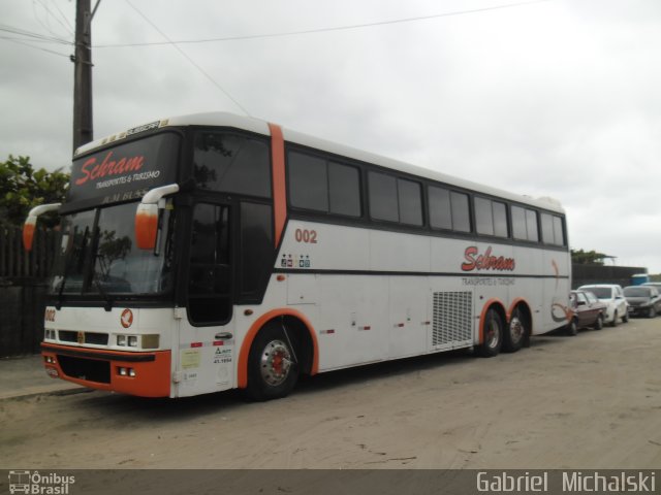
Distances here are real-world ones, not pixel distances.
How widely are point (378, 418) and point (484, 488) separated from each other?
2.42 meters

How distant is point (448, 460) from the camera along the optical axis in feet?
16.9

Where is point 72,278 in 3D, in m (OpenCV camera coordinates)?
(-3.30, 0.40, 7.24)

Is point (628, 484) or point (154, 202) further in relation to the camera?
point (154, 202)

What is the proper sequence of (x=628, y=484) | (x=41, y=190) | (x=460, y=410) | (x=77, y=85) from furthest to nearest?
(x=41, y=190) > (x=77, y=85) > (x=460, y=410) > (x=628, y=484)

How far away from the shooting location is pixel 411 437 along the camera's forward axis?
5.92 metres

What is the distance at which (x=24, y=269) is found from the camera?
11.0 metres

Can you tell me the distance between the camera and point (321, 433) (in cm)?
611

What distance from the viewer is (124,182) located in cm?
713

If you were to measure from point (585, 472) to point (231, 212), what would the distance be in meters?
4.80

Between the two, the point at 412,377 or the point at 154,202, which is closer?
the point at 154,202

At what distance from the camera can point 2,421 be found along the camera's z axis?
674 cm

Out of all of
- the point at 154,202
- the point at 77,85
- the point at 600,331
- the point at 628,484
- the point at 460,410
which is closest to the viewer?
the point at 628,484

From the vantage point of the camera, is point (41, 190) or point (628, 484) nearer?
point (628, 484)

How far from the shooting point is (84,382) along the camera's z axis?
696cm

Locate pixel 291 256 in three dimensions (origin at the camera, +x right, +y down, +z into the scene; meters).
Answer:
(-0.55, 0.12, 7.98)

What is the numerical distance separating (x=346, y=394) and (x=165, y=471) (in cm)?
396

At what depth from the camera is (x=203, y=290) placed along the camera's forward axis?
684 centimetres

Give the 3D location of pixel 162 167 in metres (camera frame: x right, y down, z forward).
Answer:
(-2.03, -0.97, 6.83)

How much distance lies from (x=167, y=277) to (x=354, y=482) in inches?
125

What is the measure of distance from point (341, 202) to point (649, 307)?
79.1 feet

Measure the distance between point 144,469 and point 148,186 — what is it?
3339 millimetres

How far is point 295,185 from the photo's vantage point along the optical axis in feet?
26.8
